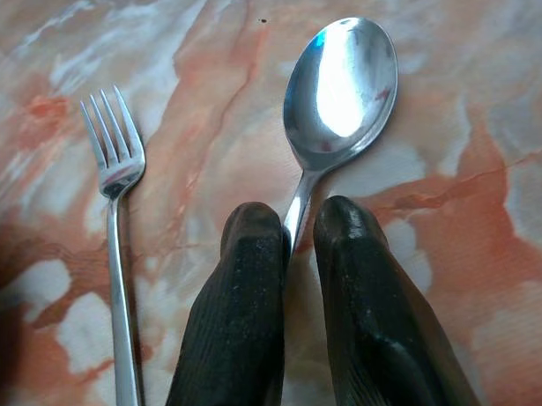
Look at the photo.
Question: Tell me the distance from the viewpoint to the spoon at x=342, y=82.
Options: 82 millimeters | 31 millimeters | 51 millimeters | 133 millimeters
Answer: 133 millimeters

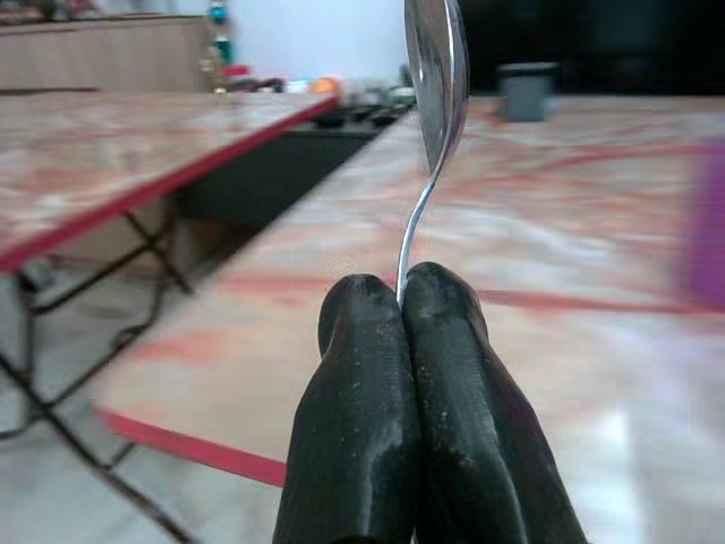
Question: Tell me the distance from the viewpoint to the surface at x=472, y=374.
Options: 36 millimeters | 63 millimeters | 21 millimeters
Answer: 63 millimeters

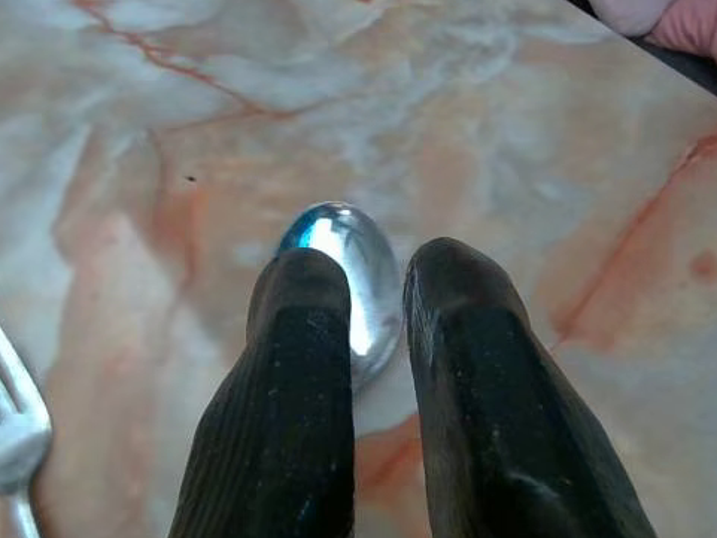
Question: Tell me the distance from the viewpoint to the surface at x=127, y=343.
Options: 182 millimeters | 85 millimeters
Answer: 182 millimeters

